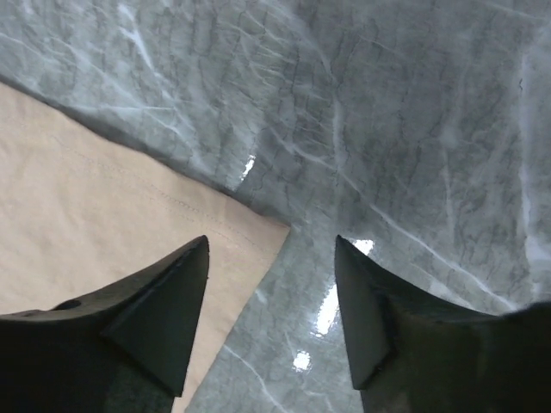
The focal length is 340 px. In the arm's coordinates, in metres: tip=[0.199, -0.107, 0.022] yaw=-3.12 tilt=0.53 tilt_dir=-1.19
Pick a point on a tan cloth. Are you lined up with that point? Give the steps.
Tan cloth: at (92, 211)
Spot straight below the gripper: (279, 229)
Offset right in the picture ≈ -0.101 m
Offset up in the picture ≈ 0.003 m
Picture right, in the arm's axes = (cos(yaw), sin(yaw)) = (cos(-3.12), sin(-3.12)) = (-1.000, -0.022)
Picture up, in the arm's axes = (-sin(yaw), cos(yaw)) = (0.022, -1.000)
Move = offset right × picture right + offset up × picture up = -0.101 × (-1.000, -0.022) + 0.003 × (0.022, -1.000) = (0.101, -0.001) m
Target = tip + move = (0.199, -0.107) + (0.101, -0.001) = (0.300, -0.108) m
Distance to move = √(0.101² + (-0.001)²) = 0.101 m
Lined up (within 0.02 m)? 0.101 ≥ 0.02, so no
